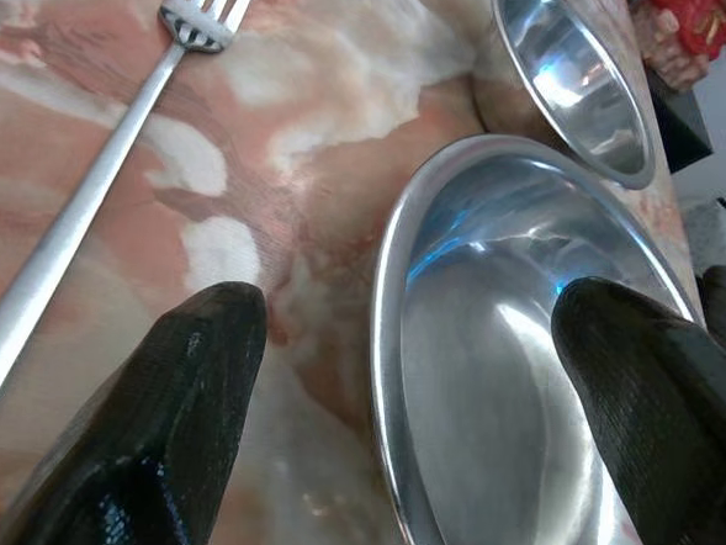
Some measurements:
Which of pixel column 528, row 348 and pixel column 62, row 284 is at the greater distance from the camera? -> pixel column 528, row 348
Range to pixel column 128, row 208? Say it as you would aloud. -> five inches
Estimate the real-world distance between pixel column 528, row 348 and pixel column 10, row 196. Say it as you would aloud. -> seven inches
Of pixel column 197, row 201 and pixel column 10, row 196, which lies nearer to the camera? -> pixel column 10, row 196
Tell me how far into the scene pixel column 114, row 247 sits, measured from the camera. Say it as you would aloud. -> five inches
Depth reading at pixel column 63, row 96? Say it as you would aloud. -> five inches
